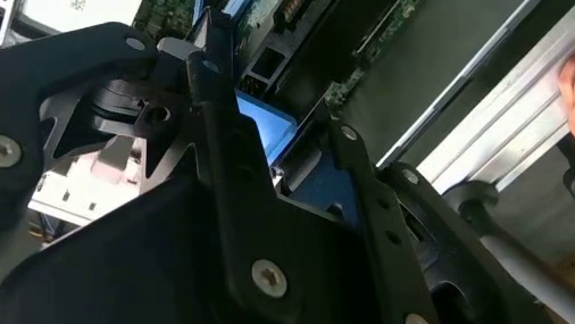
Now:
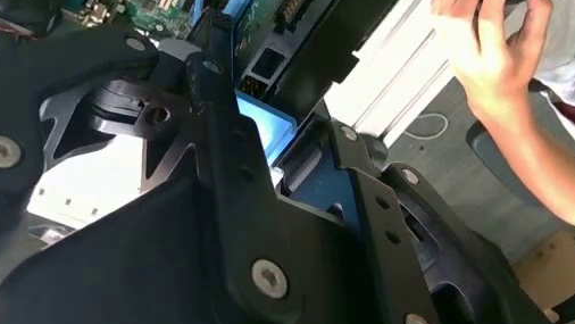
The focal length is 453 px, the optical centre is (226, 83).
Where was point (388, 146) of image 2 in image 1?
[499, 191]
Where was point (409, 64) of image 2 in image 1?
[531, 121]
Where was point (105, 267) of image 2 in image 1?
on the gripper
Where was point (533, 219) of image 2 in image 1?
[568, 231]
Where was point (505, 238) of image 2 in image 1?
[539, 248]
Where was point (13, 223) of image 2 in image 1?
on the gripper
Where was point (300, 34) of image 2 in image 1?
moved
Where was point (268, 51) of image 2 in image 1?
moved
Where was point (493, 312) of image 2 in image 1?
on the gripper
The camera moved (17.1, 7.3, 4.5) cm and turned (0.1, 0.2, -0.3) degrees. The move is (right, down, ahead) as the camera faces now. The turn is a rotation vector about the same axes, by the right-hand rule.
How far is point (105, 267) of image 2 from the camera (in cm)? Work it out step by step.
Same point in image 1: it moves with the camera, so can't triangulate
Depth by eye ≈ 6.2 cm
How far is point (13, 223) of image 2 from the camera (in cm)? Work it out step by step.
Same point in image 1: it moves with the camera, so can't triangulate
Depth by eye ≈ 6.6 cm
